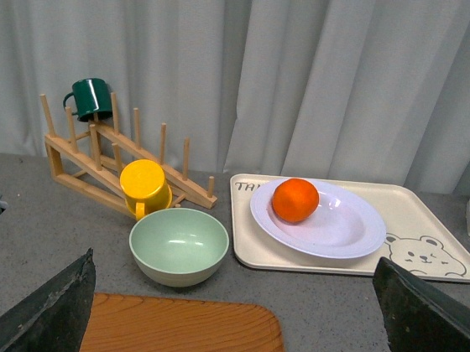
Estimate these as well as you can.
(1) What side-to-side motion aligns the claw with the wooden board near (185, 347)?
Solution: 27 millimetres left to line up with the wooden board near (185, 347).
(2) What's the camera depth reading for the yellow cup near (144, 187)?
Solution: The depth is 496 millimetres.
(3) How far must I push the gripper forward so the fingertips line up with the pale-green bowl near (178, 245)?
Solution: About 342 millimetres.
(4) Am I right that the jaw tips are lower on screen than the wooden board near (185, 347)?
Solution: No.
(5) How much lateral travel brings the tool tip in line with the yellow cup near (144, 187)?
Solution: It comes to 93 millimetres left.
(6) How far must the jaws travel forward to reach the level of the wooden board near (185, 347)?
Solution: 166 millimetres from the fingertips.
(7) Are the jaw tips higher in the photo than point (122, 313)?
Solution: Yes.
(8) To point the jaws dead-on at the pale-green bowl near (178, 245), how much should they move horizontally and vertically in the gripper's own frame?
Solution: The alignment correction needed for the pale-green bowl near (178, 245) in the end effector's frame is 45 millimetres left and 246 millimetres down.
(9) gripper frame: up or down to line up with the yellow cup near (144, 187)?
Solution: In the tool frame, pointing straight at the yellow cup near (144, 187) requires the gripper to move down.
